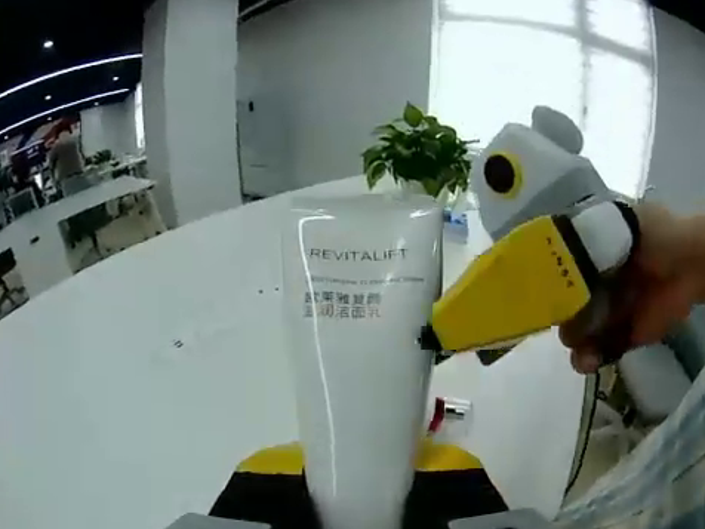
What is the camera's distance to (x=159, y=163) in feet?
7.516

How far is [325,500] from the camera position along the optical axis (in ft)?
0.217

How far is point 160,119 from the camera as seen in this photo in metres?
2.048

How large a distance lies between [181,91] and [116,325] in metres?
2.363

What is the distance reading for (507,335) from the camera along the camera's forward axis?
0.228 feet

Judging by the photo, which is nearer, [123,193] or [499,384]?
[499,384]

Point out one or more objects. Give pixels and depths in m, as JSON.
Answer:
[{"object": "small red-capped bottle", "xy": [453, 409], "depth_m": 0.336}, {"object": "white table", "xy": [131, 383], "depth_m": 0.367}, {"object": "potted green plant", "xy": [419, 151], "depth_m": 0.898}]

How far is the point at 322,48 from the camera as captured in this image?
2.481 meters

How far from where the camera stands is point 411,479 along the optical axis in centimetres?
7.0

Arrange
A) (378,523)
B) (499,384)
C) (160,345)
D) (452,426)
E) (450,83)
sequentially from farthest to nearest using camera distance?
(450,83) > (160,345) > (499,384) > (452,426) > (378,523)

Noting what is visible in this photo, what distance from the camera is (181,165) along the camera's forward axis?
228.0 centimetres

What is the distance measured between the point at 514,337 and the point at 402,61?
272.9 cm

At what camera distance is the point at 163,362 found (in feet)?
1.360

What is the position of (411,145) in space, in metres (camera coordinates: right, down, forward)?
(0.179, -0.369, 0.912)

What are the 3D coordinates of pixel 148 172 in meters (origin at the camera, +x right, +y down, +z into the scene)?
(-1.941, -0.940, 2.468)

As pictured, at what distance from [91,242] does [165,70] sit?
6.274 feet

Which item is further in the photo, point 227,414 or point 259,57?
point 259,57

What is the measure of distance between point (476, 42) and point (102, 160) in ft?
16.382
